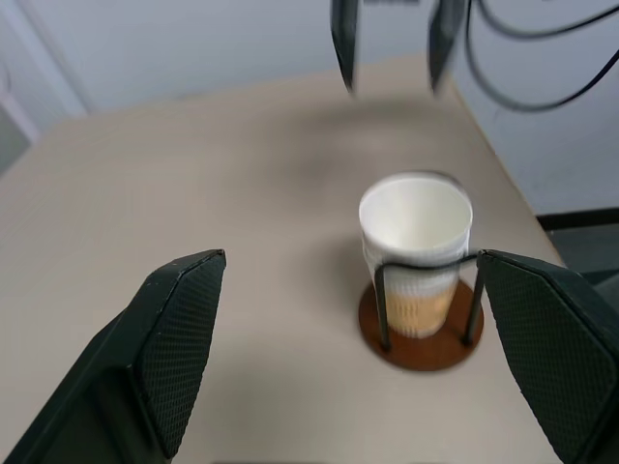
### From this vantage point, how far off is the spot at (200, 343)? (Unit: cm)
8.3

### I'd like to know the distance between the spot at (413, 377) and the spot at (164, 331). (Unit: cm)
25.2

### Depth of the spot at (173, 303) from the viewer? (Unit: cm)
7.0

